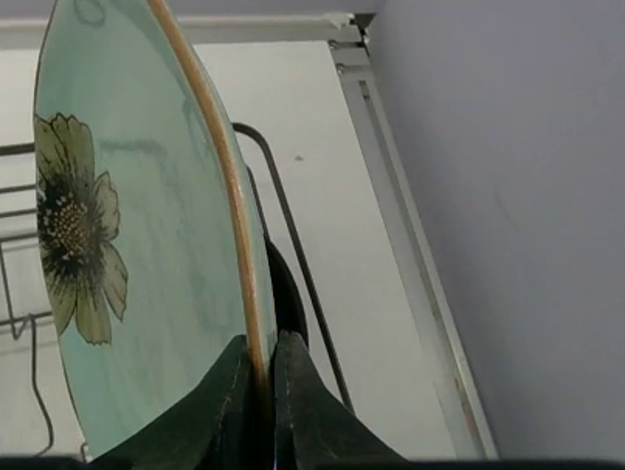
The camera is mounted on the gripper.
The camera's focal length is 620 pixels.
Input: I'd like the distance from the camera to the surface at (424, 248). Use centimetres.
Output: 58.7 cm
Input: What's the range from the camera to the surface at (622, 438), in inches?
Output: 17.0 in
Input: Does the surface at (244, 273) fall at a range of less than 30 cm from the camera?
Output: yes
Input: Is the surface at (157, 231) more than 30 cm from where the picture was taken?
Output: no
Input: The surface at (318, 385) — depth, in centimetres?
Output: 10.6 cm
